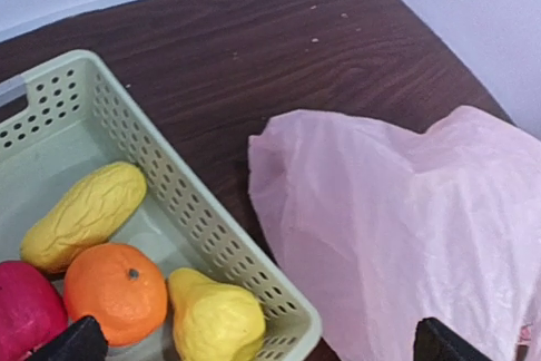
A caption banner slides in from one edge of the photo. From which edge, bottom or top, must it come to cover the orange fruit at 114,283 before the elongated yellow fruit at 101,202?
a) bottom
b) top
a

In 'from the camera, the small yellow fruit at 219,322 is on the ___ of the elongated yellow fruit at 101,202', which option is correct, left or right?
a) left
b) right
b

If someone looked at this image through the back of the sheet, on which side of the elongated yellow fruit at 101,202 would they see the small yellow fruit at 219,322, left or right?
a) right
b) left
b

